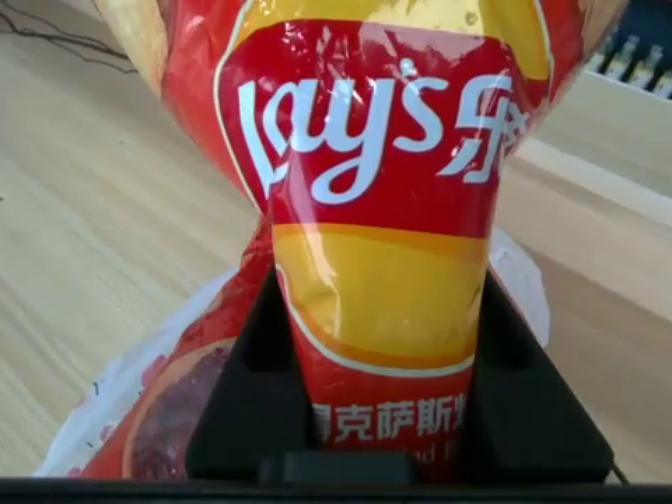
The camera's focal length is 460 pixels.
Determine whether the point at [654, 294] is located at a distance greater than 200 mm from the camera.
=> yes
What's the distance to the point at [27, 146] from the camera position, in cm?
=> The camera is 53.9 cm from the point at [27, 146].
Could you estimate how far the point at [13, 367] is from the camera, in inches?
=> It's roughly 13.8 in from the lens.
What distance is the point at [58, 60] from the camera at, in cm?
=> Approximately 69.8 cm.
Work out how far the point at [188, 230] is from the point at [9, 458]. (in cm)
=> The distance is about 24.1 cm.
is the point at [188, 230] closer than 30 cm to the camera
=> no
